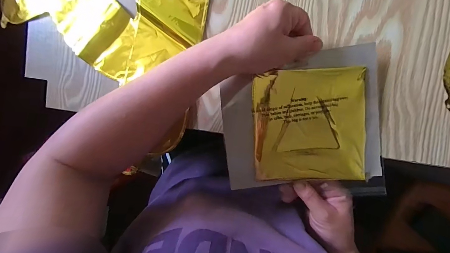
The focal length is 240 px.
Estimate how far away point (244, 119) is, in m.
0.288
